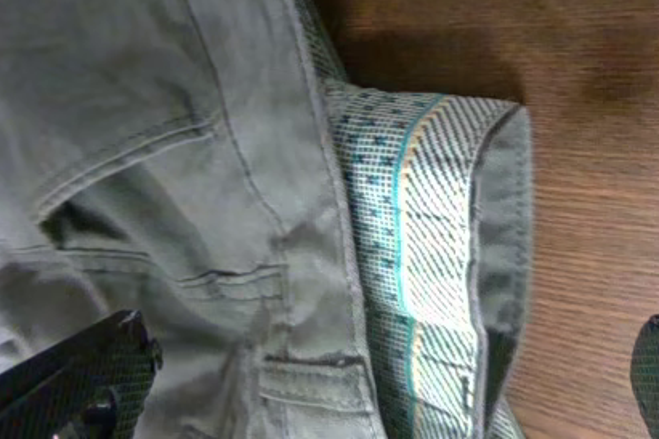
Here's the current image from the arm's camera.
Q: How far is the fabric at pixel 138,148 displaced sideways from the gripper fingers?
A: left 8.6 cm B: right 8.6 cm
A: A: left 8.6 cm
